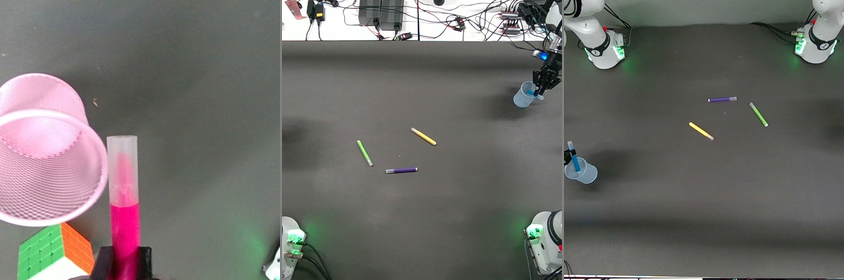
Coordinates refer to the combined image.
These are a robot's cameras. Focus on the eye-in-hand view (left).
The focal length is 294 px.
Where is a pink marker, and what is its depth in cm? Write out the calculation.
Pixel: (124, 231)
Endpoints: (112, 240), (139, 239)
Size in the image = sqrt((139 - 112)^2 + (240 - 239)^2) = 27 px
True size ≈ 1.4 cm
Depth = focal length * true size / size in the image = 294 * 1.4 / 27 = 15.2 cm
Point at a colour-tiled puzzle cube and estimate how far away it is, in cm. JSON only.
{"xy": [57, 254], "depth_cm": 29.3}
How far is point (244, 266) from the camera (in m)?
0.50
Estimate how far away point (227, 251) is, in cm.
46.1
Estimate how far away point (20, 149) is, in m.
0.27
